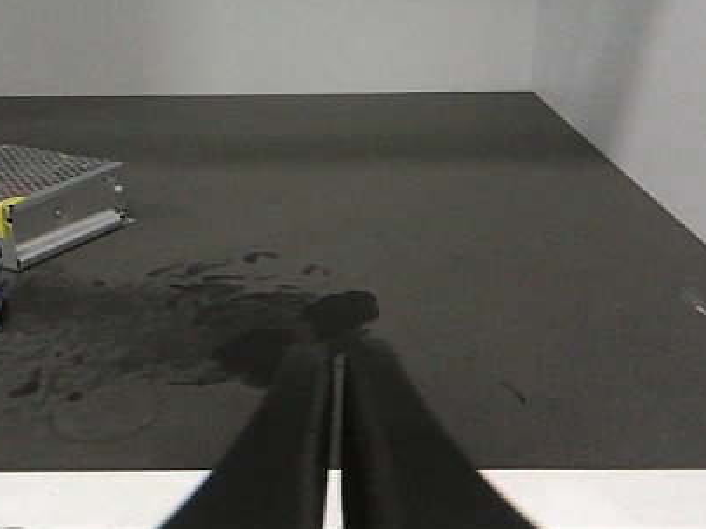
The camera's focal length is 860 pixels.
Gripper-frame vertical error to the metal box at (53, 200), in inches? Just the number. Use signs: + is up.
-4.7

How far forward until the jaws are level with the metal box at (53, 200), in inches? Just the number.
14.8

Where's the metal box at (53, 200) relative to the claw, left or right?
left

